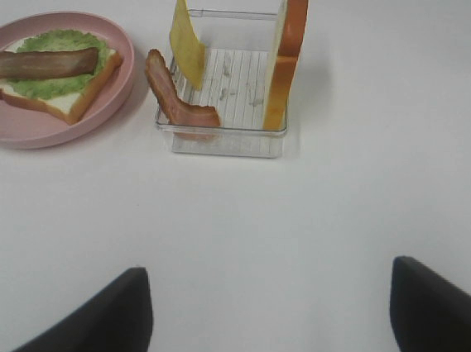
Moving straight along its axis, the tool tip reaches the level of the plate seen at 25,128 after 0.353 m.
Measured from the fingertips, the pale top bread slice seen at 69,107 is 0.405 m away.
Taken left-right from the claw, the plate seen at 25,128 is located 0.255 m left.
